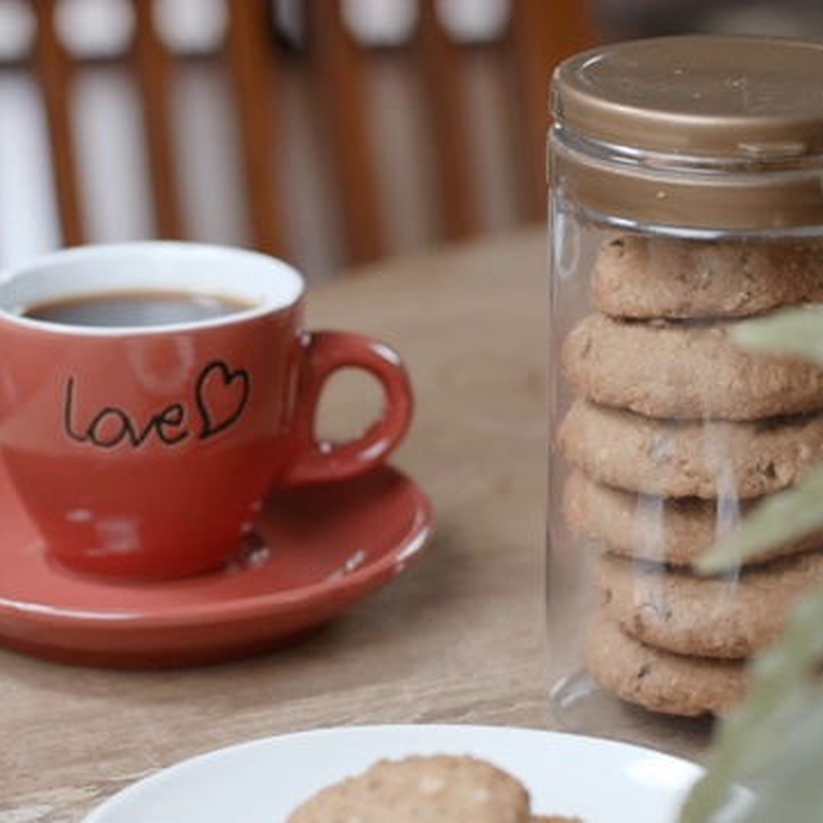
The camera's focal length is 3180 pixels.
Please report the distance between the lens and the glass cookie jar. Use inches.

28.3

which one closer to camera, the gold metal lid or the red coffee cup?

gold metal lid

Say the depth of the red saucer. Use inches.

30.2

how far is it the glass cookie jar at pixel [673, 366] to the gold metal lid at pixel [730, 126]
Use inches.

2.4

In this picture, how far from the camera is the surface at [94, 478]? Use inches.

31.8

